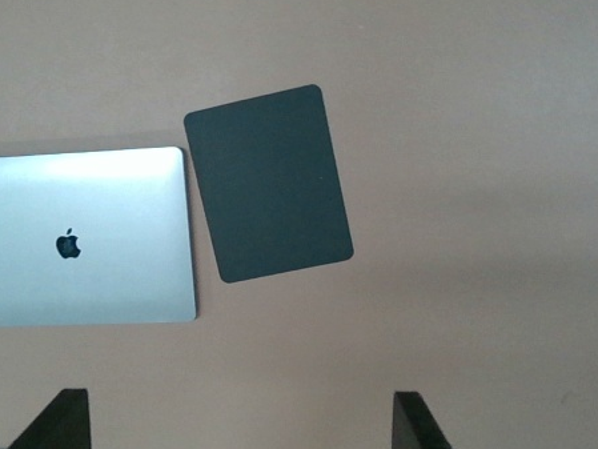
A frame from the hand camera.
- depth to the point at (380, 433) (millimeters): 657
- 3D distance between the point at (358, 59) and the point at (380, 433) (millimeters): 458
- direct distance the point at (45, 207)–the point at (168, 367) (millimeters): 249
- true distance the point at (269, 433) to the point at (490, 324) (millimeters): 308
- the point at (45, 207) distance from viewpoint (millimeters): 609
